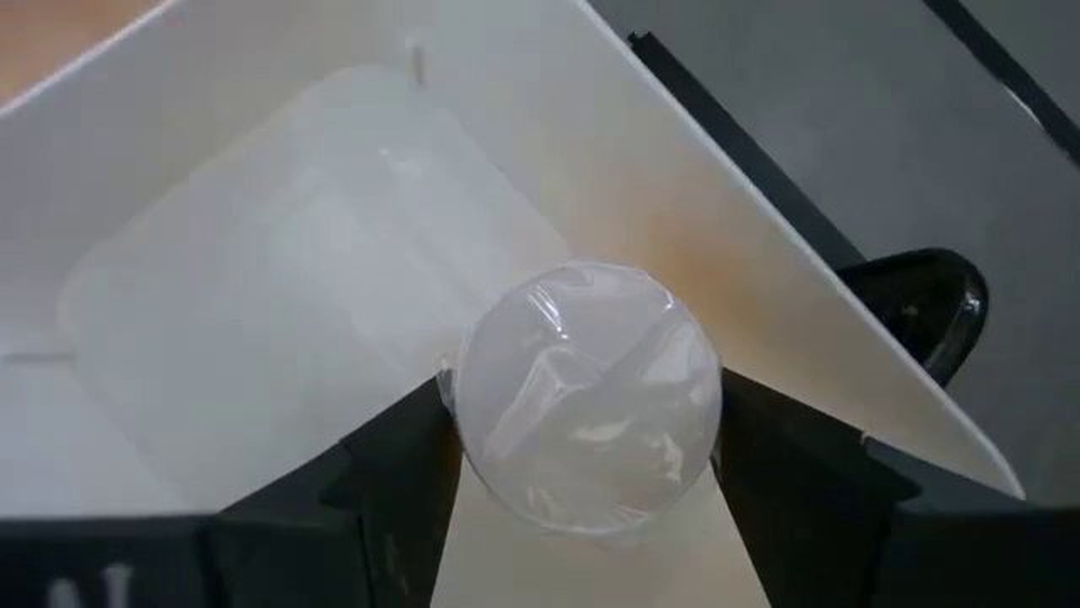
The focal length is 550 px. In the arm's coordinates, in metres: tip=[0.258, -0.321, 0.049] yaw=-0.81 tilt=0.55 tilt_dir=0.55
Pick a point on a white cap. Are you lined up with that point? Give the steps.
White cap: pixel (589, 443)
Going straight down, the gripper lands at: (591, 399)
Gap right in the image ≈ -0.004 m
Gap up in the image ≈ -0.007 m
Image right, in the arm's axes = (cos(yaw), sin(yaw)) = (cos(-0.81), sin(-0.81)) = (0.689, -0.724)
Image up, in the arm's axes = (-sin(yaw), cos(yaw)) = (0.724, 0.689)
Move = gap right · image right + gap up · image up = -0.004 · (0.689, -0.724) + (-0.007) · (0.724, 0.689) = (-0.008, -0.002) m
Target = tip + move = (0.258, -0.321) + (-0.008, -0.002) = (0.250, -0.323) m
Length of the move = √((-0.008)² + (-0.002)²) = 0.008 m
Lined up (within 0.02 m)? 0.008 < 0.02, so yes
